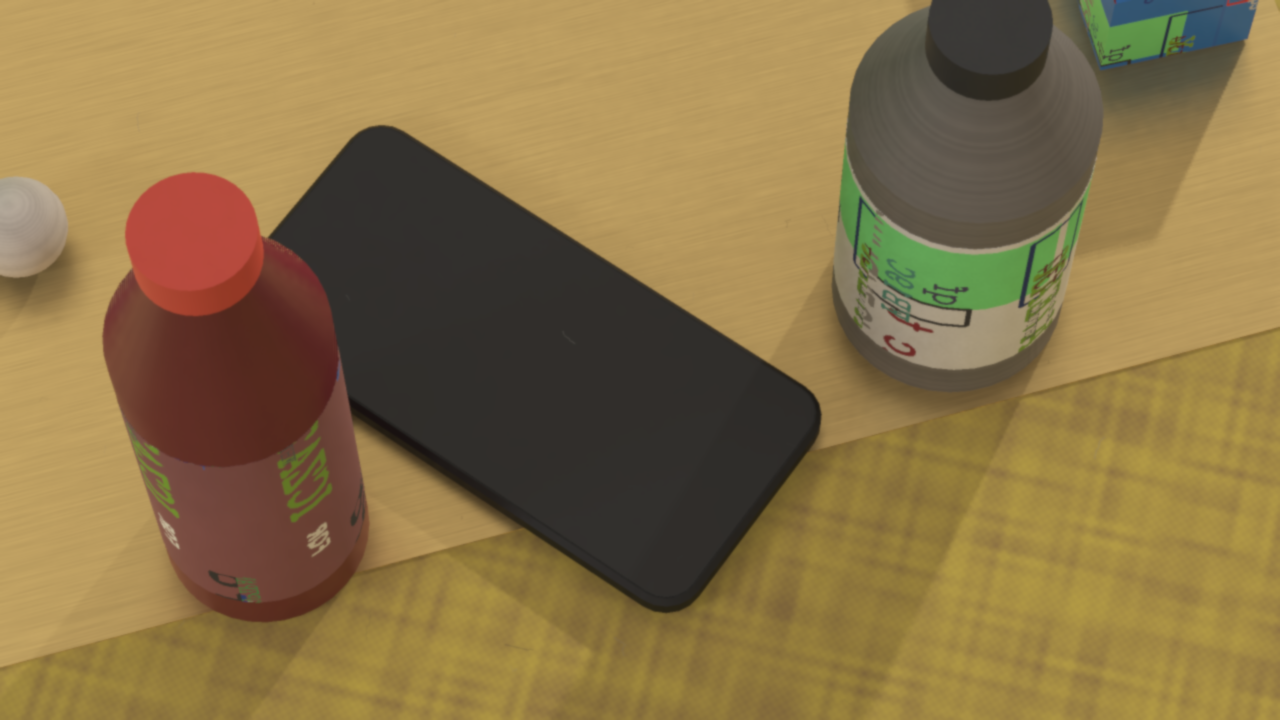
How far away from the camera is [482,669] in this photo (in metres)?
0.97

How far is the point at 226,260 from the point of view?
822 mm

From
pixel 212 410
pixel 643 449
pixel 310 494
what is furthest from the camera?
pixel 643 449

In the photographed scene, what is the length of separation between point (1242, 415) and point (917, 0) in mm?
155

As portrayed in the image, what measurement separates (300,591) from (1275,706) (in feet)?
0.85

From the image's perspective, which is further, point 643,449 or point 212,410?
point 643,449

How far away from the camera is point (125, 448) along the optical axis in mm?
994

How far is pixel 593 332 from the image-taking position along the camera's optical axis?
999 mm

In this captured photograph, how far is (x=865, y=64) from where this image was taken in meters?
0.92

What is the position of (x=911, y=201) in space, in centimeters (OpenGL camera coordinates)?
(6.7, 3.9, -90.9)

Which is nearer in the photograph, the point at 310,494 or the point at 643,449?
the point at 310,494

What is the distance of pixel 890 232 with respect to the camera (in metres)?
0.93

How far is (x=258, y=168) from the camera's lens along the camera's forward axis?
3.380 ft

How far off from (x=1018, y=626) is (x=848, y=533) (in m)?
0.05

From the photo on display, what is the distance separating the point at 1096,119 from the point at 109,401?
28.2cm

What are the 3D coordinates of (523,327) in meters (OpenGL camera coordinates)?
(-0.032, 0.009, -1.000)

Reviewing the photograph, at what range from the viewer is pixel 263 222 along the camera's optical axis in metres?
1.02
